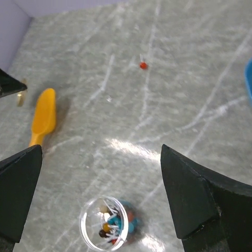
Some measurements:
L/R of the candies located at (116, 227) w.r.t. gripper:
Right
